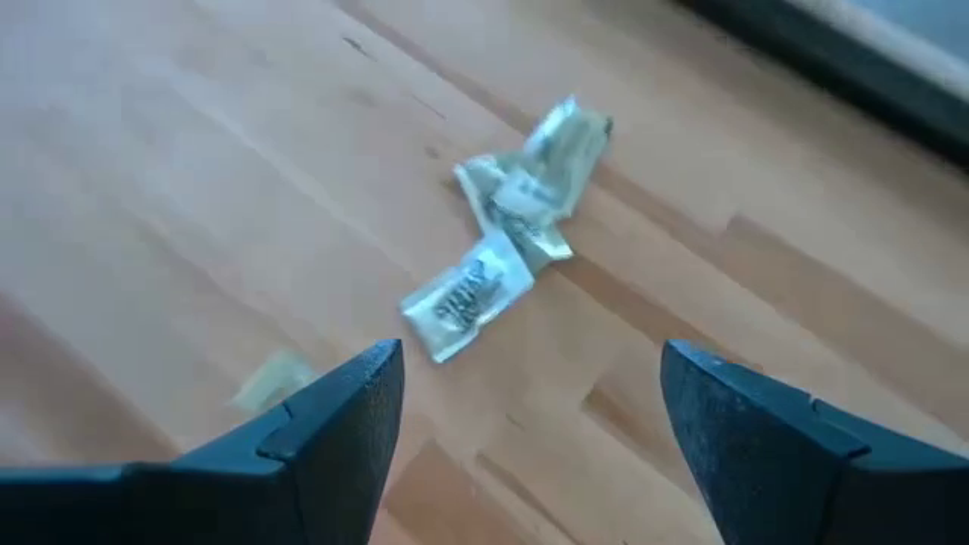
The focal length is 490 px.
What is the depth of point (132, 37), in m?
0.275
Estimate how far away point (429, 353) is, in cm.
23.0
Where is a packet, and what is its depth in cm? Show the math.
Pixel: (479, 286)
Opposite edges: (418, 335), (520, 254)
Span in the image = √((520 - 418)² + (335 - 254)²) = 130 px
Actual span ≈ 6.1 cm
Distance from the camera = focal length × actual span / span in the image = 490 × 6.1 / 130 = 23.0 cm
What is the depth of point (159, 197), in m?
0.257
